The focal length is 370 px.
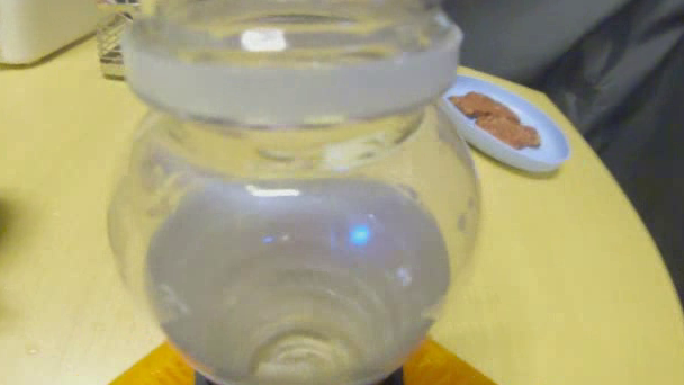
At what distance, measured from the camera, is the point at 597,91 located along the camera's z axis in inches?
26.84

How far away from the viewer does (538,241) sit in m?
0.310

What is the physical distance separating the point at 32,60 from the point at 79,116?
7.58 inches

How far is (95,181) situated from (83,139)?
69 millimetres

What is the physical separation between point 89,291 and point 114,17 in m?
0.332

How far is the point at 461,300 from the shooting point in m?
0.250

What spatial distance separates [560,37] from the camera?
61.2 centimetres

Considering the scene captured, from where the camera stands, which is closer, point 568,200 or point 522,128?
point 568,200

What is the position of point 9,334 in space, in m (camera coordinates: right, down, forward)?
(-0.206, 0.108, 0.143)

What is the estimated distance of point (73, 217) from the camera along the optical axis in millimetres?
221

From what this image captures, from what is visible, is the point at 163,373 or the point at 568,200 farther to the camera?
the point at 568,200

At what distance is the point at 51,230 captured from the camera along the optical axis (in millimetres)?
208

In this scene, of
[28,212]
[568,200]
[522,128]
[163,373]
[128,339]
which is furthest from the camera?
[522,128]

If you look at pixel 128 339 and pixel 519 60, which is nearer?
pixel 128 339

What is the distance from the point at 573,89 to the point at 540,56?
0.425ft

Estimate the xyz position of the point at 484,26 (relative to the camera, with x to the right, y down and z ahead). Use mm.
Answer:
(293, -373, 628)

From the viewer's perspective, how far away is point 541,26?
0.604 metres

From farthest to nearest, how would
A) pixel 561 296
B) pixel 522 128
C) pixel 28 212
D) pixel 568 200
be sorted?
pixel 522 128 > pixel 568 200 > pixel 561 296 > pixel 28 212

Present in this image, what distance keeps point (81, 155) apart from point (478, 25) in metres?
0.709

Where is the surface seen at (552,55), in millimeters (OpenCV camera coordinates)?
(459, -325, 644)

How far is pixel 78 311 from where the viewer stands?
17.5cm

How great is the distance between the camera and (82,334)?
166mm

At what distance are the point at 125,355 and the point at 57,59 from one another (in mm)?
463
